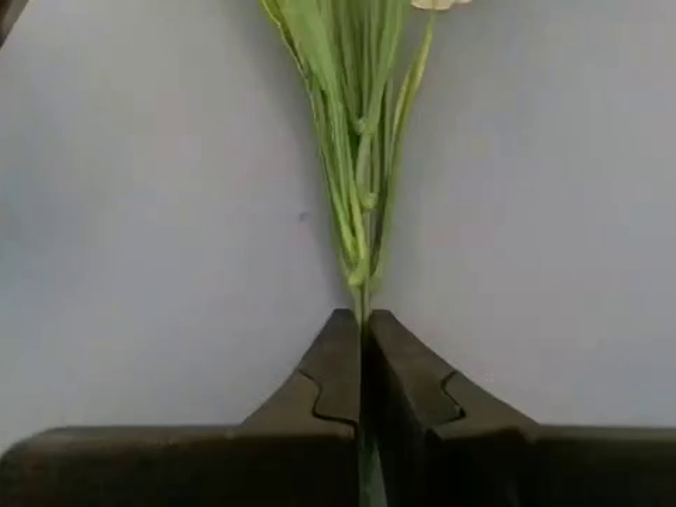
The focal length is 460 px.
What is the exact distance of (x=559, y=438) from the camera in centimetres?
3.6

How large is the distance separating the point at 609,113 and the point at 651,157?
0.039ft

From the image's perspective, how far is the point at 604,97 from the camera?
95 mm

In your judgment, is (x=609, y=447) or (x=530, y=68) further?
(x=530, y=68)

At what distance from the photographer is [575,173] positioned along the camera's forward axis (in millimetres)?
91

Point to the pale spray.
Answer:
[357, 169]

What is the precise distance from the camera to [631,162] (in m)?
0.091

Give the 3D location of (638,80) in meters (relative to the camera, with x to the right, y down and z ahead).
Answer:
(0.063, -0.036, 0.097)

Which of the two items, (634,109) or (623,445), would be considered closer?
(623,445)

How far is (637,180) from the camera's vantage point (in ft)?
0.295

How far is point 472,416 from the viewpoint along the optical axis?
6.2cm

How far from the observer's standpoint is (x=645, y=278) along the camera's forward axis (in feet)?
0.282

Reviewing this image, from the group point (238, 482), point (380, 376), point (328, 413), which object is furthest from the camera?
point (380, 376)

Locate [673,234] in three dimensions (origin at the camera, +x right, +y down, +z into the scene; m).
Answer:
(0.063, -0.004, 0.087)

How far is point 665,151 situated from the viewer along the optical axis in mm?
92

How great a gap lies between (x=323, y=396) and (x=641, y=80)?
0.092 m

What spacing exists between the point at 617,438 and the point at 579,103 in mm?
79
